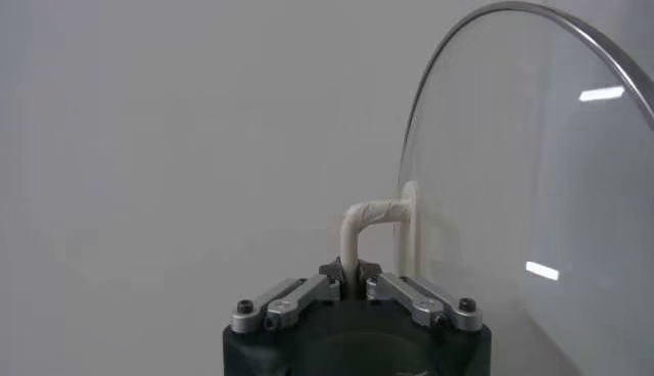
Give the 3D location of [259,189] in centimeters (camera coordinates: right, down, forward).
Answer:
(-11.9, 0.0, 57.7)

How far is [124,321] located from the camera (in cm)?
61.6

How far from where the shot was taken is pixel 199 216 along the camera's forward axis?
59.1 centimetres

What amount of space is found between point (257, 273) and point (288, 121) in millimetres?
269

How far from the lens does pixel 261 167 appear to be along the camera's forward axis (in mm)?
574

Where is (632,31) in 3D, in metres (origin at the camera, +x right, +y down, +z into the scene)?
(0.329, -0.171, 0.362)

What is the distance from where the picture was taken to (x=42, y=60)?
600 millimetres

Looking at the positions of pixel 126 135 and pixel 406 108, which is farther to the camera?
pixel 126 135

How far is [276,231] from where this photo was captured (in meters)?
0.581

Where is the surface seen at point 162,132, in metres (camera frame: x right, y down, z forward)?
(-0.290, -0.100, 0.585)

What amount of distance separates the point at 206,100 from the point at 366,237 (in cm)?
35.8

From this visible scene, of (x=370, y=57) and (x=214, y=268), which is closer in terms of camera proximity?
(x=370, y=57)

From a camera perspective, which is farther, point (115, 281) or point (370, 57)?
point (115, 281)

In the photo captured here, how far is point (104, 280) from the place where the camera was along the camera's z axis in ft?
2.014

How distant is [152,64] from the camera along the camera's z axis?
576 mm

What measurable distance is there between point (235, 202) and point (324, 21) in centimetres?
33.5

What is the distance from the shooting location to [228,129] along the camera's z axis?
57.3 cm

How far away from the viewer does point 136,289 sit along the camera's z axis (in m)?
0.610

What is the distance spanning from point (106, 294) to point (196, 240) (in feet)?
0.674

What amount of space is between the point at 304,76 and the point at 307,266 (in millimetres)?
320

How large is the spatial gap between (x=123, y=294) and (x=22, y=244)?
0.689 feet
